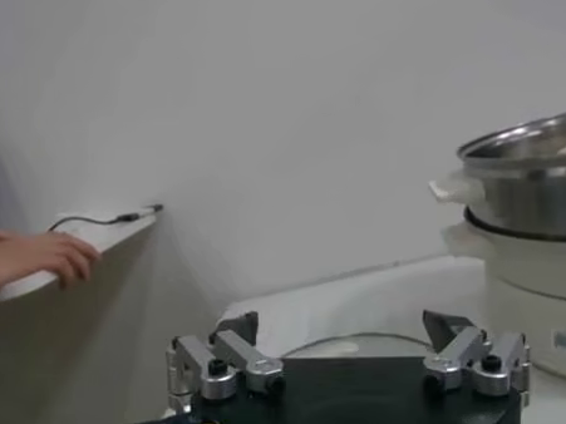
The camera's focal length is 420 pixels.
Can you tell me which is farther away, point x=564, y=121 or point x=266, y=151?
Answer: Point x=266, y=151
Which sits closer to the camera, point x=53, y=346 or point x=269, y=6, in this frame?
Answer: Point x=269, y=6
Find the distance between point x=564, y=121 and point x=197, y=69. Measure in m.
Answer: About 0.582 meters
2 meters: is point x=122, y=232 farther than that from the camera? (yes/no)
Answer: No
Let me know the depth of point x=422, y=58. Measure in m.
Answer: About 0.680 meters
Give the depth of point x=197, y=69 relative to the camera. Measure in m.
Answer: About 0.753 meters
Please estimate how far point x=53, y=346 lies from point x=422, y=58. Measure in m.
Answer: About 0.961 meters
